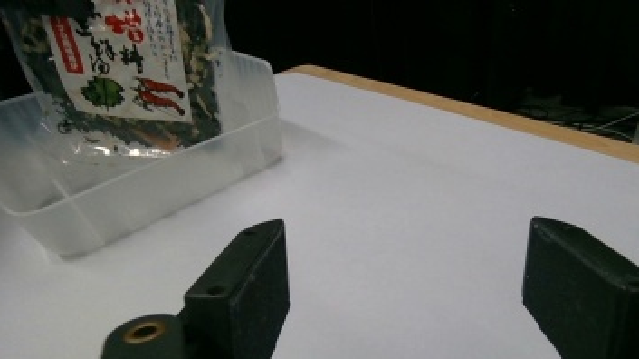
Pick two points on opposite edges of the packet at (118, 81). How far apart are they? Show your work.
Actual size: about 15.1 cm
Edge pixels: (29, 81), (219, 81)
Size in pixels = 219 - 29 = 190 px
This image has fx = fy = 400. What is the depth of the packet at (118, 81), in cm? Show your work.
Distance = focal length * actual size / size in pixels = 400 * 15.1 / 190 = 31.8 cm
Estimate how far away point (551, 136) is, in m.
0.415
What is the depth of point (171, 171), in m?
0.322
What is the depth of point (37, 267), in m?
0.300
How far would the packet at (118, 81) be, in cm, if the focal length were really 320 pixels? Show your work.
Distance = focal length * actual size / size in pixels = 320 * 15.1 / 190 = 25.4 cm
